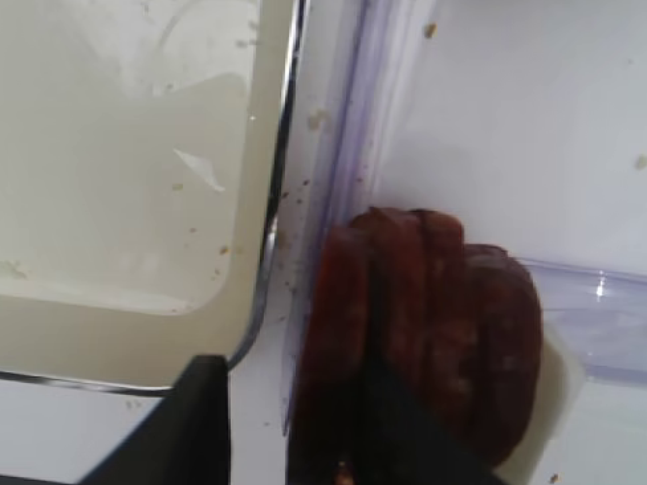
Comparing how far the tray located at 261,216 and the upright meat patties located at 427,342 are from the camera, the nearer is the upright meat patties.
The camera is separated from the spot at pixel 387,80 by 6 inches.
From where the picture was taken, the spot at pixel 553,460 is about 9 inches away.
The straight-line distance between the tray located at 261,216 and the upright meat patties located at 427,342 is 3 inches.
